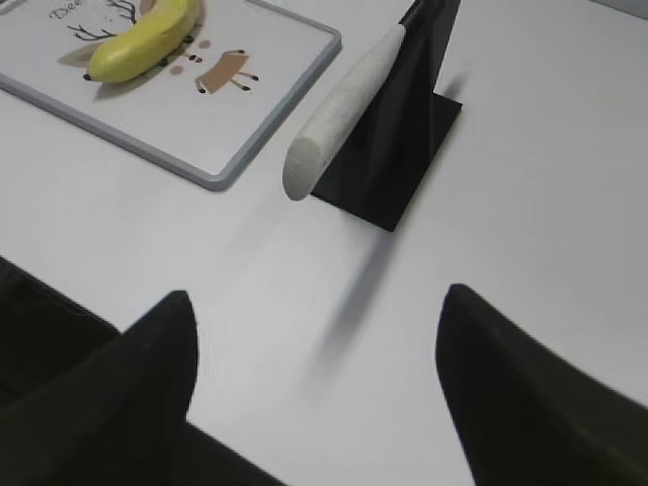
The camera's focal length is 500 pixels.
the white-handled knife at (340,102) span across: 21 mm.
